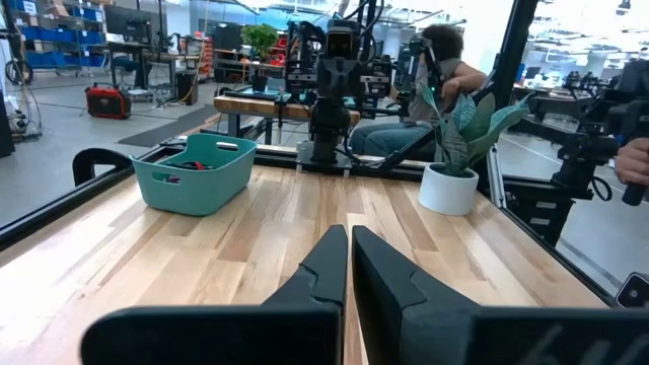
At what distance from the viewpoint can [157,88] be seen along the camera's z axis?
515.4 centimetres

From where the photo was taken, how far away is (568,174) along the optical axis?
0.77m

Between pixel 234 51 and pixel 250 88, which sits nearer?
pixel 250 88

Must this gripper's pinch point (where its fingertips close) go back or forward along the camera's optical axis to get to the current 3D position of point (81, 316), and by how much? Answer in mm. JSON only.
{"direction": "forward", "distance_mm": 188}

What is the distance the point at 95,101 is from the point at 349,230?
4.78 meters

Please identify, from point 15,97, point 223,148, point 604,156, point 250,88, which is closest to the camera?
point 223,148

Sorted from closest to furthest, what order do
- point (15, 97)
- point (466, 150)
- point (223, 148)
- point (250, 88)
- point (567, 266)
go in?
point (567, 266) < point (466, 150) < point (223, 148) < point (250, 88) < point (15, 97)

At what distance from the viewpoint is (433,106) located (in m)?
0.58

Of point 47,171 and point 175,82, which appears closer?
point 47,171

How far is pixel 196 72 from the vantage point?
5.09 m

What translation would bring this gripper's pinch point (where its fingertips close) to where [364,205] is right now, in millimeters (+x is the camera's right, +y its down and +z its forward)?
(59, 18, 492)

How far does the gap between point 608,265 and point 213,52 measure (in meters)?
5.14

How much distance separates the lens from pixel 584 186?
2.489 feet

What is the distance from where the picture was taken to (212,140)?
0.64 metres

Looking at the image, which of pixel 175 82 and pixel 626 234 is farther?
pixel 175 82

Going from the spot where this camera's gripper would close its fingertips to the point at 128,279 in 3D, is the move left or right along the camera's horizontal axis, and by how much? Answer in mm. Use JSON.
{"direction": "left", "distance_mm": 224}

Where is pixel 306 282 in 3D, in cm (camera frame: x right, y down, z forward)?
(-0.4, 2.0, 6.8)

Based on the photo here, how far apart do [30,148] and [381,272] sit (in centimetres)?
395.6

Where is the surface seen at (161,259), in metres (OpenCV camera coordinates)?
(-0.197, 0.088, 0.390)

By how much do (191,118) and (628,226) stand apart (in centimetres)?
503.5

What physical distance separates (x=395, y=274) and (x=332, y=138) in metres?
0.67

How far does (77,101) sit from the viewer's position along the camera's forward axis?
15.033ft

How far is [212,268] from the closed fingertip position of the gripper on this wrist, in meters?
0.32

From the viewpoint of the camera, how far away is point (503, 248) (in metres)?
0.50

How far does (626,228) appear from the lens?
279.8 cm

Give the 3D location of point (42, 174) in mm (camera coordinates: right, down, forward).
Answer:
(-2149, -76, 2451)

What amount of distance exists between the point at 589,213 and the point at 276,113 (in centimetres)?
311.2
